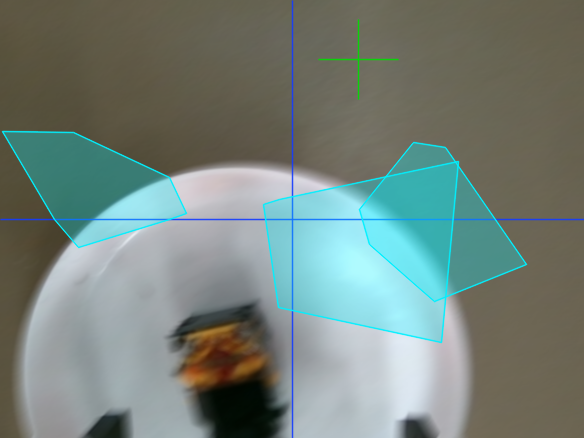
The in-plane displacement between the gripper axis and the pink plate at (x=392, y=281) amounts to 0.051 metres right and 0.046 metres up.
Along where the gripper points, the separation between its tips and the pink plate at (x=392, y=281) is 0.041 metres.
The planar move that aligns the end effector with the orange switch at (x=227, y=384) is 0.017 metres left and 0.008 metres up.
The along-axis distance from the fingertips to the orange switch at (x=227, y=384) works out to 0.019 metres.
